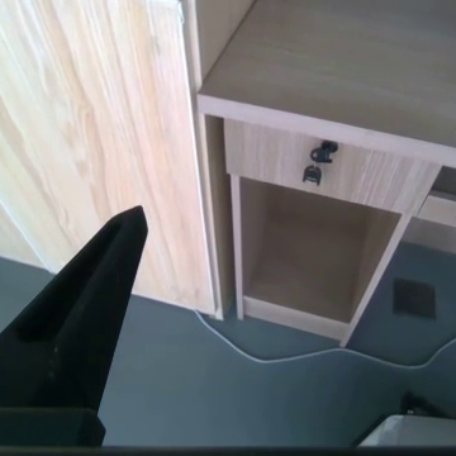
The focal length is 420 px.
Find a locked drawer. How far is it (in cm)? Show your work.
Location: (356, 175)
Opposite edges: (225, 144), (406, 186)
Apparent size = √((406 − 225)² + (186 − 144)²) = 186 px
Physical size ≈ 24.6 cm
Distance = focal length × physical size ÷ apparent size = 420 × 24.6 ÷ 186 = 55.5 cm
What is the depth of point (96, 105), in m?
0.55
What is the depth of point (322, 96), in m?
0.51
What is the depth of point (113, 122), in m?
0.57
